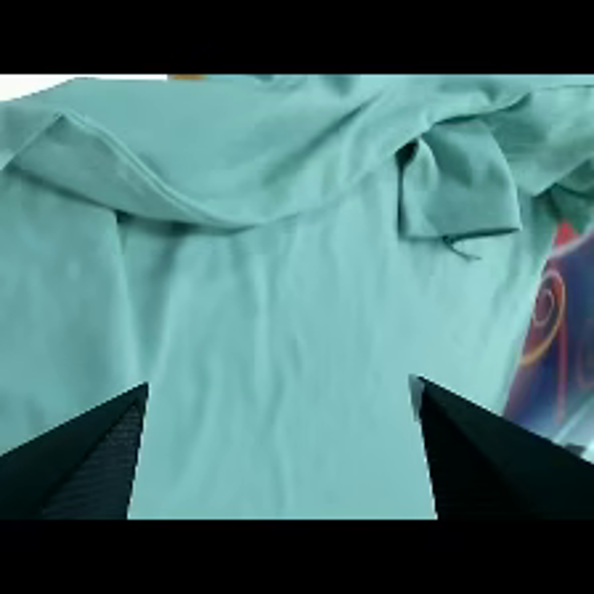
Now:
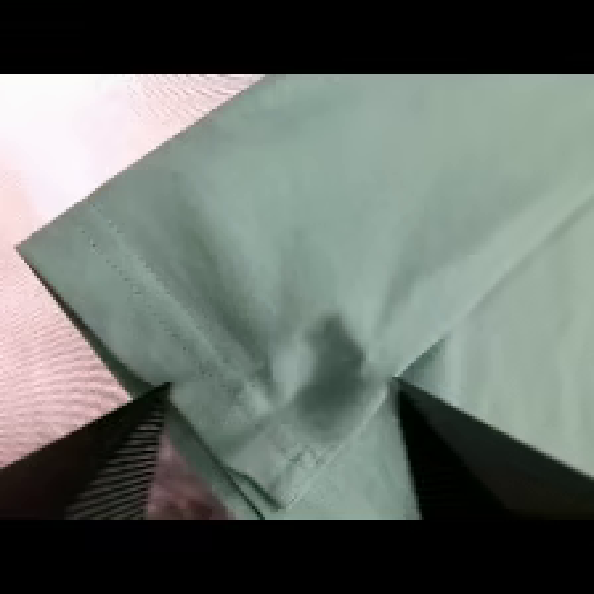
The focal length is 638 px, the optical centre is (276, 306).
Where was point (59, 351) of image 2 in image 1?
out of view
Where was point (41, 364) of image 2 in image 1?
out of view
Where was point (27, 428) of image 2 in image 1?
out of view
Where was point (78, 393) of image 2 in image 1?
out of view
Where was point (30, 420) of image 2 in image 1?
out of view
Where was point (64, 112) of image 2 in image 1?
out of view
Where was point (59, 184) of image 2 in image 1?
out of view
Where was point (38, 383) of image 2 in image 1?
out of view
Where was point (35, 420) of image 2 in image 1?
out of view
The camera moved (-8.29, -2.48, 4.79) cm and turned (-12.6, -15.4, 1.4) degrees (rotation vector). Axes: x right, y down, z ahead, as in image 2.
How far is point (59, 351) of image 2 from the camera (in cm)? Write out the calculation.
Match in image 1: out of view, so can't triangulate
Depth ≈ 18.6 cm
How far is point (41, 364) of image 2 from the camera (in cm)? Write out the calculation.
Match in image 1: out of view, so can't triangulate
Depth ≈ 18.5 cm
